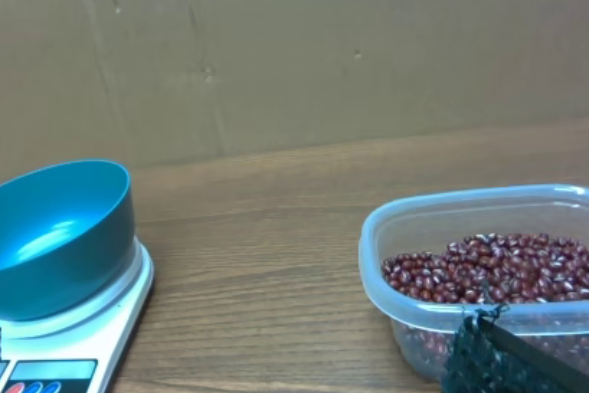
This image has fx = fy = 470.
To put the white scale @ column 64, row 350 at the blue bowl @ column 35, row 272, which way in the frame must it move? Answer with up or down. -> Up
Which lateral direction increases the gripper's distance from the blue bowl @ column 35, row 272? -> Right
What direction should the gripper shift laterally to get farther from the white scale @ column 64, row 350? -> Right
